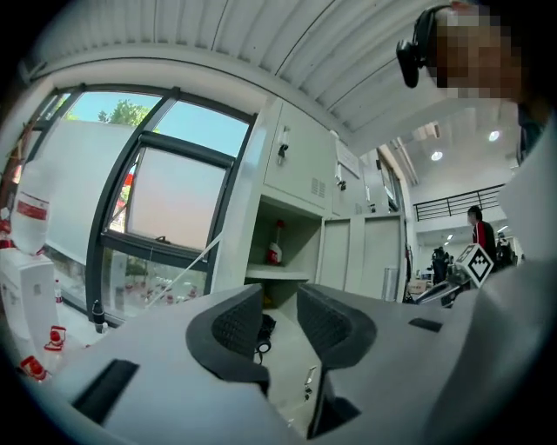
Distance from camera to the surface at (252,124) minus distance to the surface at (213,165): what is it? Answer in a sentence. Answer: The surface at (252,124) is more remote from the camera than the surface at (213,165) by 185 millimetres.
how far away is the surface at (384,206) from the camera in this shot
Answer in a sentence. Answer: The depth of the surface at (384,206) is 854 millimetres.
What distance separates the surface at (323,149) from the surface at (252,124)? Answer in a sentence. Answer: Taking depth into account, the surface at (323,149) and the surface at (252,124) are 1168 millimetres apart.
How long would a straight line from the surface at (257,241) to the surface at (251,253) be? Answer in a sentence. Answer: The vector from the surface at (257,241) to the surface at (251,253) has a length of 77 millimetres.
